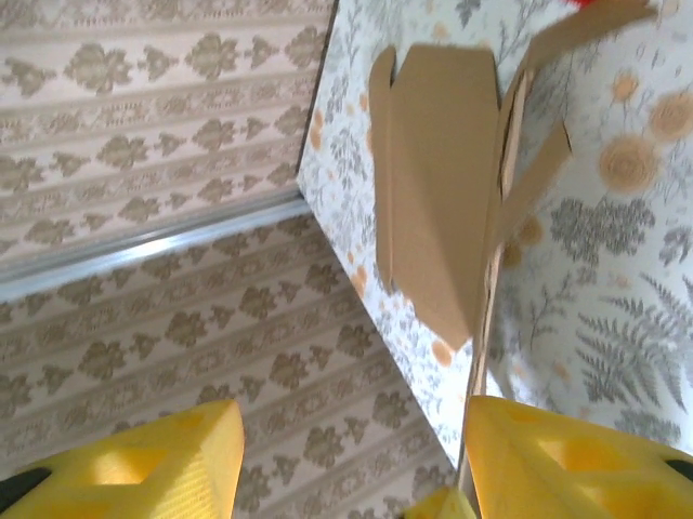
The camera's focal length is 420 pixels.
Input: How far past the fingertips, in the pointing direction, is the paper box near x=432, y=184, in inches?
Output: approx. 16.1 in
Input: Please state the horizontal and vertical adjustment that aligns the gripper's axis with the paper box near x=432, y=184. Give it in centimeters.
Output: right: 9.7 cm and down: 5.6 cm
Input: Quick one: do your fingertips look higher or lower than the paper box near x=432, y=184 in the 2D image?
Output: lower
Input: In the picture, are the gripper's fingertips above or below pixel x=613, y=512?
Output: above
